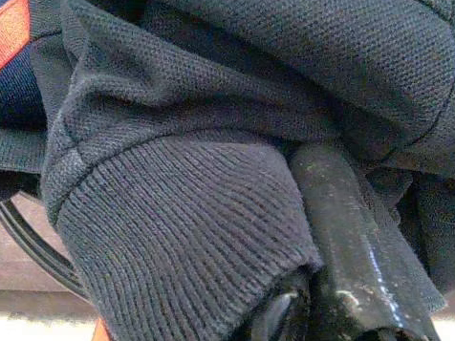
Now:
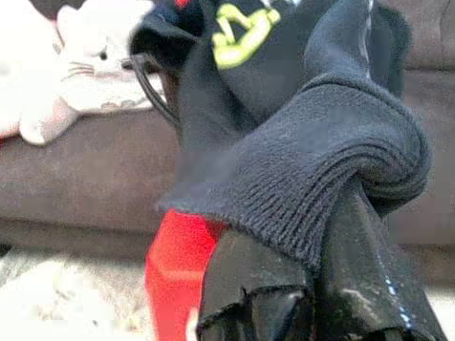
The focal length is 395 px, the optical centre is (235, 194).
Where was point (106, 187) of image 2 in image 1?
hidden
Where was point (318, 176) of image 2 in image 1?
moved
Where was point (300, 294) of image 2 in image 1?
on the gripper
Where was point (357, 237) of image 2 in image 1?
on the gripper
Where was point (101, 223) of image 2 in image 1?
[36, 286]
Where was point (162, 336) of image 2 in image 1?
out of view
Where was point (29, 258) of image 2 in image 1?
out of view
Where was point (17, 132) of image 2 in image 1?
out of view
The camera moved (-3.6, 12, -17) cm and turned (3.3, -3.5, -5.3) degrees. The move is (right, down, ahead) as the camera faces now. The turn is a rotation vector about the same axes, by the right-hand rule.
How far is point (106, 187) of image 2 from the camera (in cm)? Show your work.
Same point in image 1: hidden, so can't triangulate
Estimated depth ≈ 86.8 cm
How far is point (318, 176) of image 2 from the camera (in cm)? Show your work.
Same point in image 1: it moved, so can't triangulate
Estimated depth ≈ 6.5 cm
